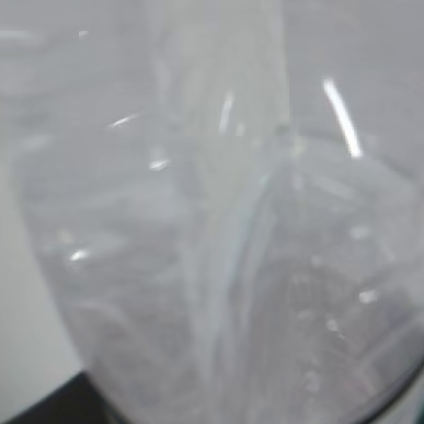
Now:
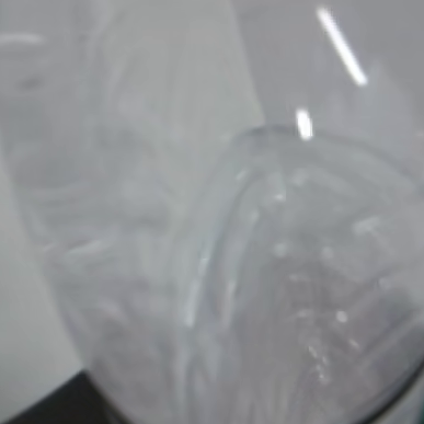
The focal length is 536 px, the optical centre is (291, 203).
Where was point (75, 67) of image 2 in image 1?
[97, 24]
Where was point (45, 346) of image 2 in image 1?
[1, 296]
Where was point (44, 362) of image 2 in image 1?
out of view
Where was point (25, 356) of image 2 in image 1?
out of view
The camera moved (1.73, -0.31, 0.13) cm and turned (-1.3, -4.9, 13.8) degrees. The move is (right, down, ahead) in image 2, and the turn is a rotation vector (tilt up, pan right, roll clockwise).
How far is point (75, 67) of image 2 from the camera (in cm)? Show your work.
Same point in image 1: (97, 24)
Lens distortion: small
Without the rotation = (97, 24) rotated by (1.3, 4.9, -13.8) degrees = (109, 61)
Disparity in x = 109 - 75 = 34 px
Pixels from centre = 109 - 291 = -182 px
Depth = (focal length · move right - pixels from centre · move ahead) / disparity = (536 · 1.73 - (-182) · 0.13) / 34 = (927.28 - (-23.66)) / 34 = 950.94 / 34 = 28.0 cm
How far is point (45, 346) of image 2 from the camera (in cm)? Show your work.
Same point in image 1: (1, 296)
Lens distortion: small
Without the rotation = (1, 296) rotated by (1.3, 4.9, -13.8) degrees = (86, 338)
Disparity in x = 86 - 45 = 41 px
Pixels from centre = 86 - 291 = -205 px
Depth = (focal length · move right - pixels from centre · move ahead) / disparity = (536 · 1.73 - (-205) · 0.13) / 41 = (927.28 - (-26.65)) / 41 = 953.93 / 41 = 23.3 cm
